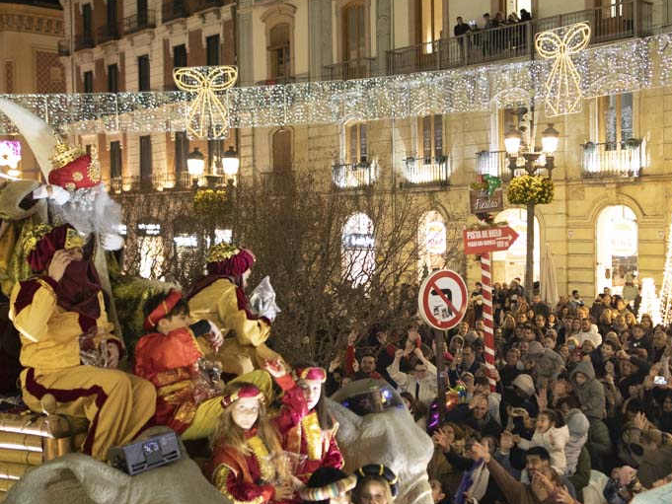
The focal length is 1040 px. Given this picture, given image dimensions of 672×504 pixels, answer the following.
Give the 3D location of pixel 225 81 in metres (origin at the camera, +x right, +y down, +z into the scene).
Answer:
(-3.37, -5.29, 33.04)

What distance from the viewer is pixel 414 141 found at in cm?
3039

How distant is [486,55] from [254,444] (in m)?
23.7

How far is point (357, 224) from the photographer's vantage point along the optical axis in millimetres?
19440

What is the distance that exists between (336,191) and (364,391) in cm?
1220

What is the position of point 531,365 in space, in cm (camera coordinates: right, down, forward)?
(240, 139, 1258)

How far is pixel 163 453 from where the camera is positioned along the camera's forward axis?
14.2 ft

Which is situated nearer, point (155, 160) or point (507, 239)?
point (507, 239)

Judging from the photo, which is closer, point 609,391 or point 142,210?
point 609,391

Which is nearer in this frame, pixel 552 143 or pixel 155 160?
pixel 552 143

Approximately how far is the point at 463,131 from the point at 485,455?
21.9 meters

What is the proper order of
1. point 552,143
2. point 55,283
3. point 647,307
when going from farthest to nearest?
point 647,307 > point 552,143 > point 55,283

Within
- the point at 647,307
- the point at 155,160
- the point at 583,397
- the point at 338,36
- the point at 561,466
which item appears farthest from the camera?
the point at 155,160

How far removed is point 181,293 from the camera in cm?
601

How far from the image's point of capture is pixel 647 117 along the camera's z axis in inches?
958

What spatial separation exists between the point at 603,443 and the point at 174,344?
15.5 ft

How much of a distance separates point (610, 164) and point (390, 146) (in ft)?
25.1

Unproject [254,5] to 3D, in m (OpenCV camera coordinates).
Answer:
(-2.70, -8.31, 35.86)

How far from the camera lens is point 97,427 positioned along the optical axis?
15.7 ft

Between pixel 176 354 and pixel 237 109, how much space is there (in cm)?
1757

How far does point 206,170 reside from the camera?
2129cm

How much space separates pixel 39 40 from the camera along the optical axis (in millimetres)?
50535

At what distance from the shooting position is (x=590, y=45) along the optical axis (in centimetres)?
2439
